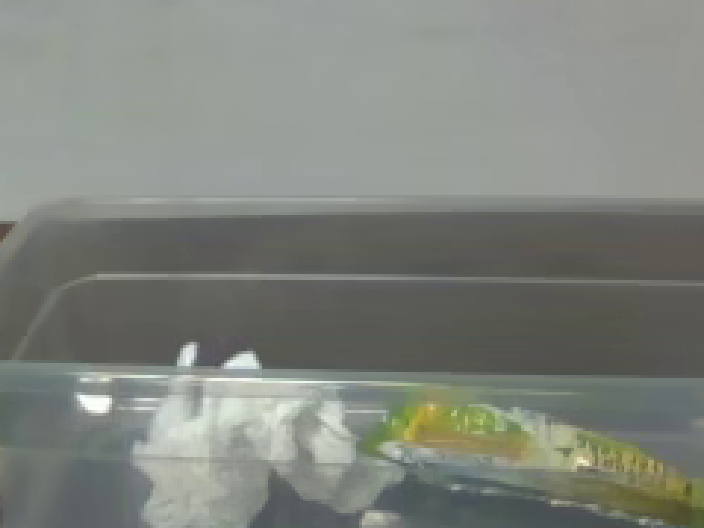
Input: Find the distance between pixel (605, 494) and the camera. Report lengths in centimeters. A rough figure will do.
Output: 30 centimeters
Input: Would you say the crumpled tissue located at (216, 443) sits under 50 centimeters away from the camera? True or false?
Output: true
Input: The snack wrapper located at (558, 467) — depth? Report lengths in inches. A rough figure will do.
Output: 11 inches
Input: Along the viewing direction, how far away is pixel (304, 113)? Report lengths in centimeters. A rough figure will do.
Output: 59 centimeters
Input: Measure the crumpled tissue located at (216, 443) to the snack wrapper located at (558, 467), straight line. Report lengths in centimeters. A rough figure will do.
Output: 10 centimeters
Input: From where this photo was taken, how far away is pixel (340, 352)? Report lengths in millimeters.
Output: 399 millimeters
